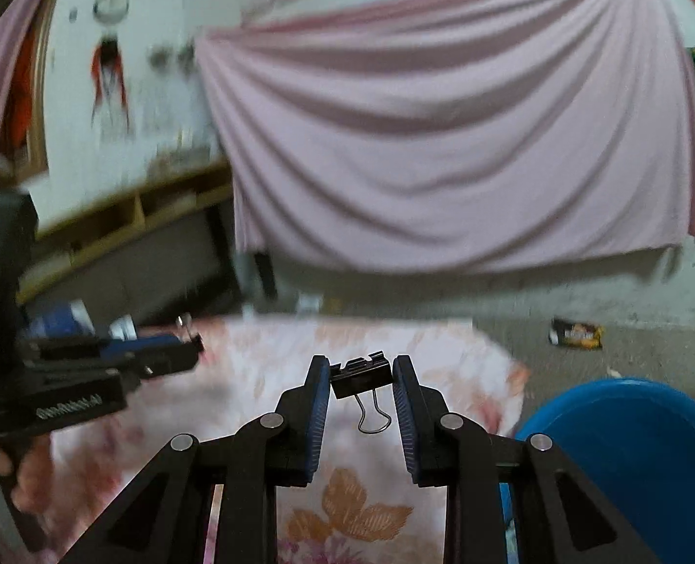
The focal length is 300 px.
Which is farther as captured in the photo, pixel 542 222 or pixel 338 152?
pixel 338 152

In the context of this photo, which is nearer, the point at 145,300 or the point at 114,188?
the point at 114,188

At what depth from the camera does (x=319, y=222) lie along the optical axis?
1.03 meters

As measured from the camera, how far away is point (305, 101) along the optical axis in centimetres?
89.8

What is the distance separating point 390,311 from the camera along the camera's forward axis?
1.19 metres

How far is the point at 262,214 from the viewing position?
1.12 metres

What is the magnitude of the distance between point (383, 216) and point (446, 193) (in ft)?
0.71

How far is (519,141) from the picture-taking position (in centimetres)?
69.3

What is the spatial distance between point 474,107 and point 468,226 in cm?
36.8

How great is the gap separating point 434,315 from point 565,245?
56.0 centimetres

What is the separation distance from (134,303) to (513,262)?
57.96 inches

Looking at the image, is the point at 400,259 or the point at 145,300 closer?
the point at 400,259

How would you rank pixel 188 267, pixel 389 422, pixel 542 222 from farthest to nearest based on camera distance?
1. pixel 188 267
2. pixel 542 222
3. pixel 389 422

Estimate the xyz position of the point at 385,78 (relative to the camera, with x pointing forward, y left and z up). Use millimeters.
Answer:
(775, -115, 639)

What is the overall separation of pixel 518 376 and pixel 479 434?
0.825 feet

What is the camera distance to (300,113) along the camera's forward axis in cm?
93.1

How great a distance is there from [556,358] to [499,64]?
92.2 centimetres

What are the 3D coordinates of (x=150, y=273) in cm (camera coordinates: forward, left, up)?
(113.6, 88.7, 4.0)

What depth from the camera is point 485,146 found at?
74.8 centimetres

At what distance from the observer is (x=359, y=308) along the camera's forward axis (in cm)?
123.1

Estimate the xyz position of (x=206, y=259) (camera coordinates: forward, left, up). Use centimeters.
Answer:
(142.8, 72.8, 12.0)

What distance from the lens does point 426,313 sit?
113.2cm

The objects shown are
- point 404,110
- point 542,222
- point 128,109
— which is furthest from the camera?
point 128,109
